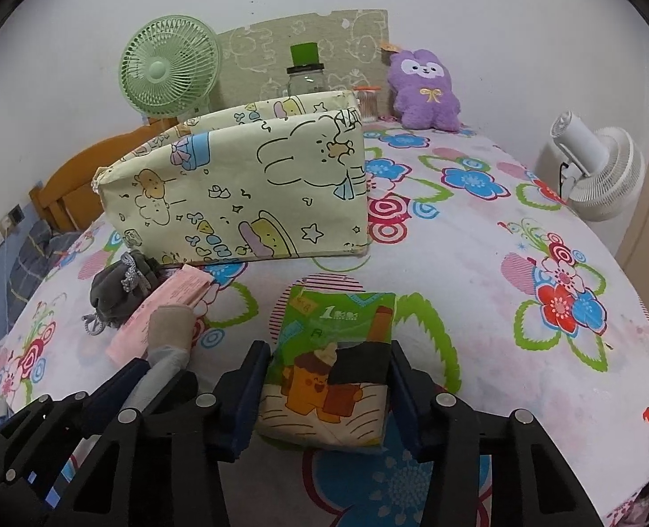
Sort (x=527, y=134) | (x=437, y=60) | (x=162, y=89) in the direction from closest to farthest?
(x=162, y=89) < (x=437, y=60) < (x=527, y=134)

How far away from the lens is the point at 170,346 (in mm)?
123

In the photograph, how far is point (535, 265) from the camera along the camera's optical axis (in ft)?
0.518

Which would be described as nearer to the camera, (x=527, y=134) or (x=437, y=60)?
(x=437, y=60)

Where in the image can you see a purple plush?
[423,90]

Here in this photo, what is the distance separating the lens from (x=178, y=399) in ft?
0.329

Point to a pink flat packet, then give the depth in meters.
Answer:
(141, 322), 0.149 meters

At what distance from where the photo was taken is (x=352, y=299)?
12.1 centimetres

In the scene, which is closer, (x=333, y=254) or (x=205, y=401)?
(x=205, y=401)

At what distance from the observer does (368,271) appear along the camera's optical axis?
0.174 metres

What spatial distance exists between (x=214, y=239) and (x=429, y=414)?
166mm

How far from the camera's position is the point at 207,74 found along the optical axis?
14.66 inches

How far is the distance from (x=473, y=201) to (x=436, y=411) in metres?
0.224

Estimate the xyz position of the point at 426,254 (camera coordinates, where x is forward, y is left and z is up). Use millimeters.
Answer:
(181, -71, 7)

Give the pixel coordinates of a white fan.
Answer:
(594, 170)

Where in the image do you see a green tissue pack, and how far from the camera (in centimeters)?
[332, 370], 9.8 centimeters

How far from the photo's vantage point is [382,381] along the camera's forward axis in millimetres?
90

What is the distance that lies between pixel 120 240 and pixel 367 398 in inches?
13.20

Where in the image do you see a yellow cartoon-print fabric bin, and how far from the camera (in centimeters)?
(239, 192), 15.3 centimeters

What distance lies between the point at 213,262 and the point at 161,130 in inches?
24.53

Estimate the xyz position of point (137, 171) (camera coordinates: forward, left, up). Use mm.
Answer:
(138, 119, 61)

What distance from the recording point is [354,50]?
48.0 cm

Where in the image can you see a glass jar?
(305, 79)
